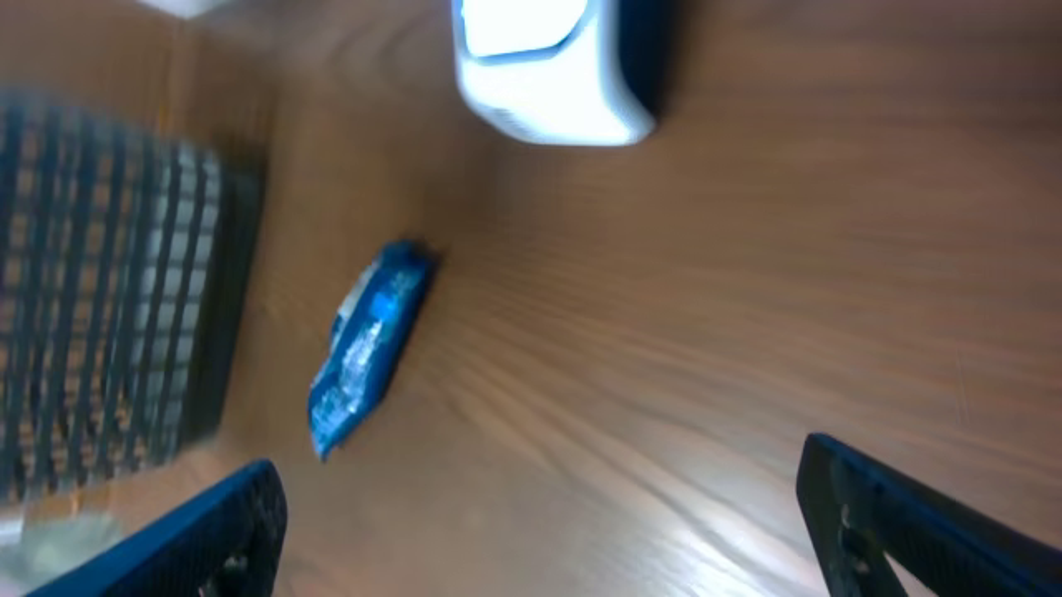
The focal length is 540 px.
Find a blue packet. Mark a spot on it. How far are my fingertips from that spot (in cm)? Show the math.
Where the fingertips would meet: pixel (525, 494), depth ≈ 9.5 cm
Blue packet: pixel (382, 305), depth ≈ 36.7 cm
Ahead = object depth - fingertip depth = 36.7 - 9.5 = 27.2 cm
Right of the fingertips ≈ -9.8 cm
Down from the fingertips ≈ -2.8 cm
Straight-line distance = sqrt(ahead^2 + right^2 + down^2) = sqrt(27.2^2 + (-9.8)^2 + (-2.8)^2) = 29.0 cm
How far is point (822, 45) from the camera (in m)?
0.23
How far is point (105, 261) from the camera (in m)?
0.47
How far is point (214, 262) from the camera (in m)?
0.55
